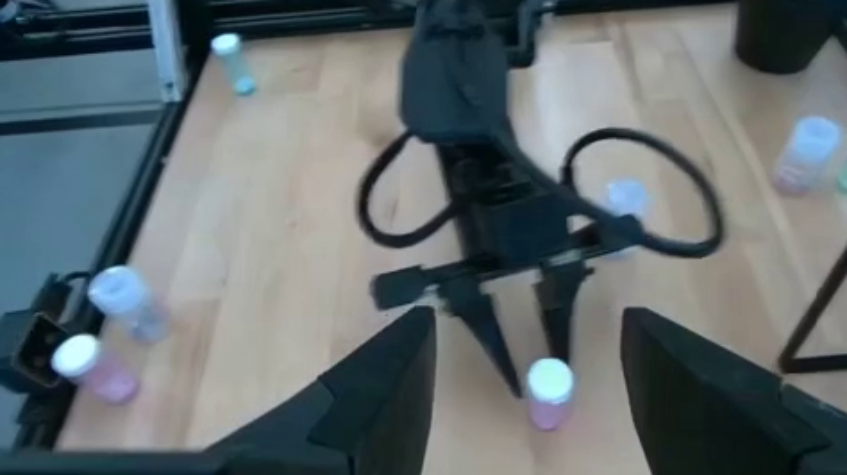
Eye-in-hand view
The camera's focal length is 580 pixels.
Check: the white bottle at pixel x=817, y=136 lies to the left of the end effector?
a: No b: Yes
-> a
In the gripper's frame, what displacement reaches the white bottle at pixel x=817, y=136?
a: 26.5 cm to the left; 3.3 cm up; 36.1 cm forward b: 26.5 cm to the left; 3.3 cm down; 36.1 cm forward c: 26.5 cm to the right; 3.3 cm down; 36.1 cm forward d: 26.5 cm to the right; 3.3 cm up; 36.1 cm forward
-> c
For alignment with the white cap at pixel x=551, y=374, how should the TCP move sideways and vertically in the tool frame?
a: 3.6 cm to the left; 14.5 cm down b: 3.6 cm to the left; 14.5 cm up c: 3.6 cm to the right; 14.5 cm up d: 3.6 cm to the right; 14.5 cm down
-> d
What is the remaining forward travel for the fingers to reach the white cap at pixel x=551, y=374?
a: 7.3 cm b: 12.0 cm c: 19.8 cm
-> c
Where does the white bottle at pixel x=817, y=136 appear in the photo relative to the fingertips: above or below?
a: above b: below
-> a
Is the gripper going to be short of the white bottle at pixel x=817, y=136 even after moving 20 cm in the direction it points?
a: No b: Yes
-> b
